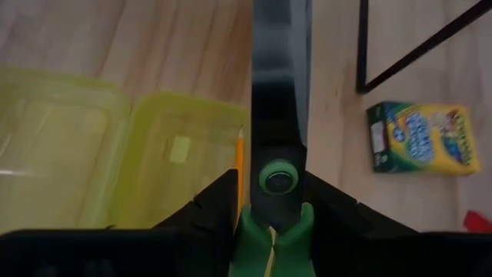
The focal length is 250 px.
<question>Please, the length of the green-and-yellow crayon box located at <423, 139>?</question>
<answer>10.8 cm</answer>
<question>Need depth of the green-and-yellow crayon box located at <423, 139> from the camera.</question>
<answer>25.8 cm</answer>
